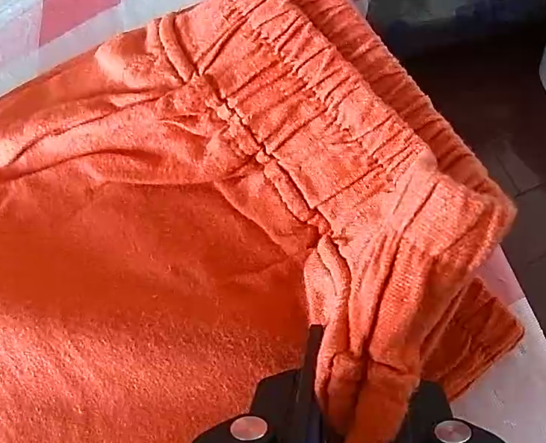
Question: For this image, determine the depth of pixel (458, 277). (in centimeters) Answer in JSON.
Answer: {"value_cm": 9.3}

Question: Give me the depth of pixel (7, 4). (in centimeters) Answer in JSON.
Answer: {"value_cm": 26.7}

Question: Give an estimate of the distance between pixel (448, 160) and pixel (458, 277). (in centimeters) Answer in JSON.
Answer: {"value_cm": 4.1}

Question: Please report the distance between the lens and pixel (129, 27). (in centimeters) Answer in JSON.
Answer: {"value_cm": 21.5}

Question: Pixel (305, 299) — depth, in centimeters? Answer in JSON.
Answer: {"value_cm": 13.0}

